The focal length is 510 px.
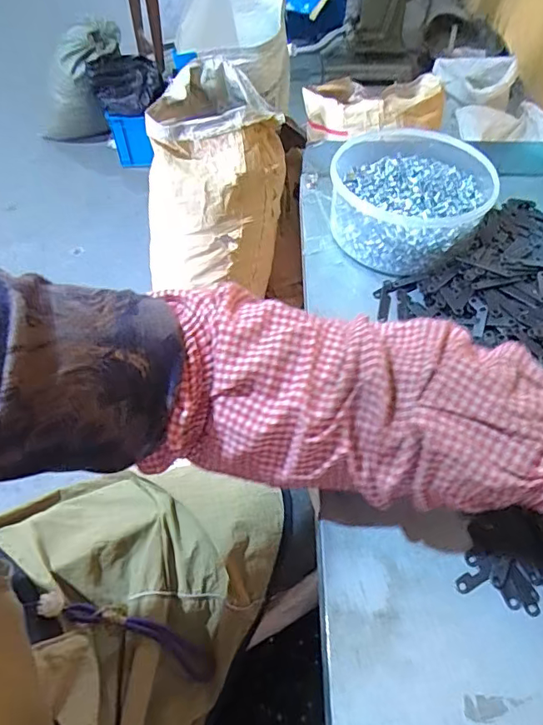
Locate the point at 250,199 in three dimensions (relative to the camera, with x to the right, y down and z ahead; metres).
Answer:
(-0.049, -0.376, 1.173)

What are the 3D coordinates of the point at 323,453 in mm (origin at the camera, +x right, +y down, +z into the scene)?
(29, 51, 282)

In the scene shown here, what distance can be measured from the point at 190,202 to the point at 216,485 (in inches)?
32.13

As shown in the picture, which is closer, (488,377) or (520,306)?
(488,377)

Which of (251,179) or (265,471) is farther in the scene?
(251,179)

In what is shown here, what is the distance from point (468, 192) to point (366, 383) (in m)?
0.310

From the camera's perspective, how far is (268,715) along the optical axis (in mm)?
636

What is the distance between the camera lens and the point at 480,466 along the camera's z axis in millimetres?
243

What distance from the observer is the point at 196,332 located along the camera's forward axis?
0.286 meters

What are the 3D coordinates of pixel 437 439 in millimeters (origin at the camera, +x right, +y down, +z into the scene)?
(80, 37, 245)

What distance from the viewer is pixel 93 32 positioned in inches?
73.61

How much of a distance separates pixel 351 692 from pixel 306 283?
34.3cm

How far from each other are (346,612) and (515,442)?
14.2 centimetres

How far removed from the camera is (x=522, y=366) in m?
0.270

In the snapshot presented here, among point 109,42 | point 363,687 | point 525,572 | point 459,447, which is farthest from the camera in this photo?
point 109,42

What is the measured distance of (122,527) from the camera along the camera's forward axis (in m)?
0.475

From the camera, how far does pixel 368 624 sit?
295 millimetres

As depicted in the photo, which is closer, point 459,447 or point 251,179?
point 459,447

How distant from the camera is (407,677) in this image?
0.917 feet

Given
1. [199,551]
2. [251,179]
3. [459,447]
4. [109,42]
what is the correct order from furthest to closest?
[109,42] > [251,179] > [199,551] > [459,447]

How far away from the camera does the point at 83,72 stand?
186.7cm

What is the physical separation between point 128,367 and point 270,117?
1.089 metres

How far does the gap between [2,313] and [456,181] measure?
0.435 meters
